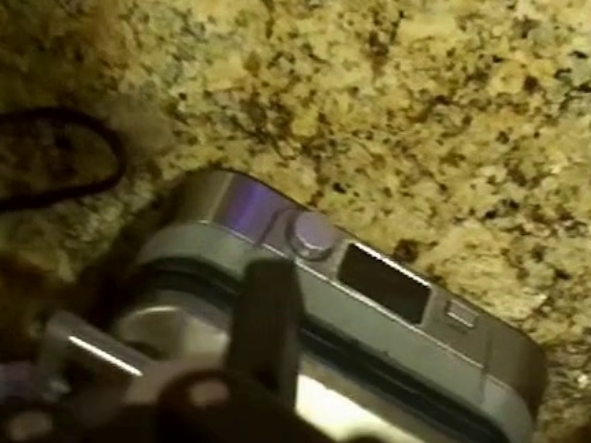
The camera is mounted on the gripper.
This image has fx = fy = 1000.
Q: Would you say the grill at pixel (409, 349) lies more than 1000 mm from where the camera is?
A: nope
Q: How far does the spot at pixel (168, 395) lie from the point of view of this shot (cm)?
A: roughly 12 cm
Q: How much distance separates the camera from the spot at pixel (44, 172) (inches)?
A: roughly 28 in
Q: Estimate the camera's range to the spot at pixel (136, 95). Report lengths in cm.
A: roughly 68 cm
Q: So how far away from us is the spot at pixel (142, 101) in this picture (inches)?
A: roughly 27 in
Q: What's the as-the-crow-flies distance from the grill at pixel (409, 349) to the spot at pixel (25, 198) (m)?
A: roughly 0.30 m
